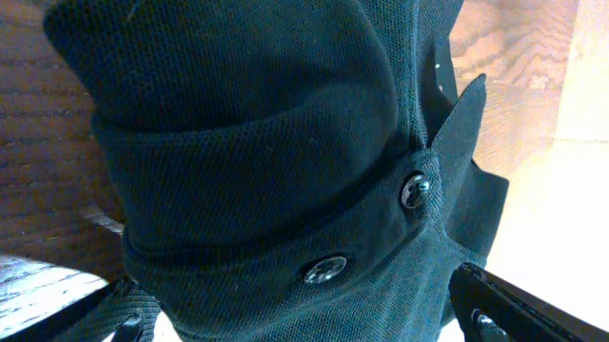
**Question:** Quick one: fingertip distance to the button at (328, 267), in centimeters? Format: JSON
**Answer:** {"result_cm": 2.1}

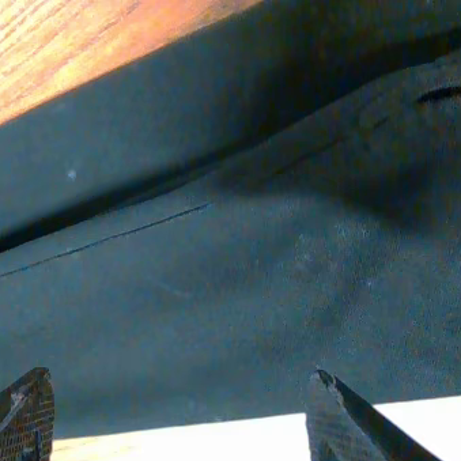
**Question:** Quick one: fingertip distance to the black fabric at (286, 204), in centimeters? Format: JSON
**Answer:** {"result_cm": 11.8}

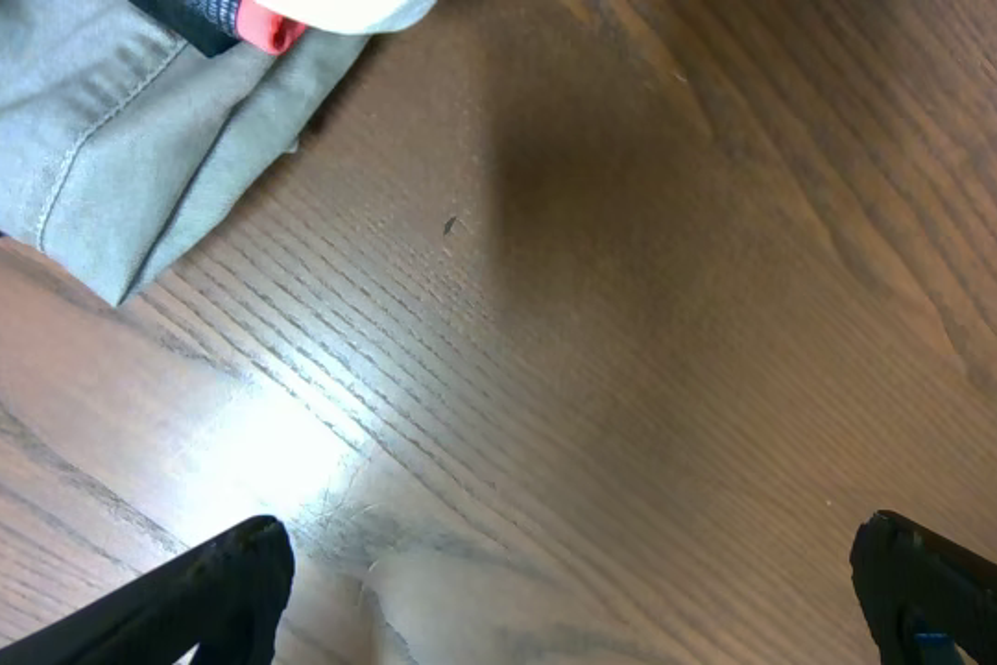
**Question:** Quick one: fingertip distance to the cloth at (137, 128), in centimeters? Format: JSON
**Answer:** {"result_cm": 16.1}

